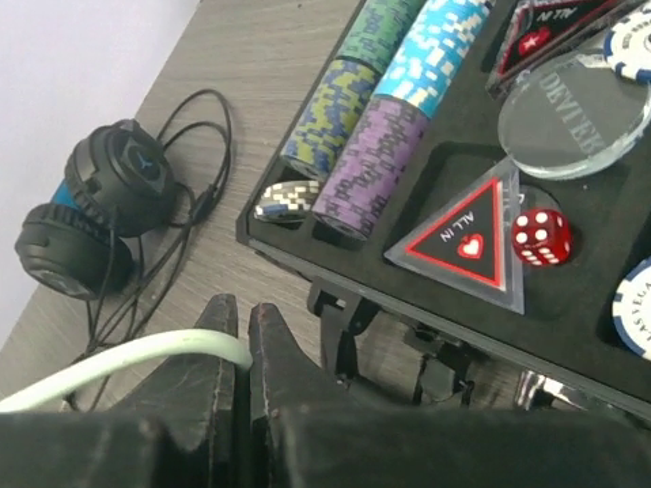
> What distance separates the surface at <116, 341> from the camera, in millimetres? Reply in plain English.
The camera sees the surface at <116, 341> at a depth of 497 millimetres.
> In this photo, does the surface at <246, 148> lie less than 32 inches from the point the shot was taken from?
Yes.
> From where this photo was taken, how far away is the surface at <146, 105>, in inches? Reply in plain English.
The surface at <146, 105> appears at a camera distance of 27.0 inches.
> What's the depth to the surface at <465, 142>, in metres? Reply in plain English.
The surface at <465, 142> appears at a camera distance of 0.289 metres.
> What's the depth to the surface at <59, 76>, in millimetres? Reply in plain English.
Along the camera's viewing axis, the surface at <59, 76> is 702 millimetres out.
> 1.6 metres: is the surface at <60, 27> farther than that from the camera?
No.
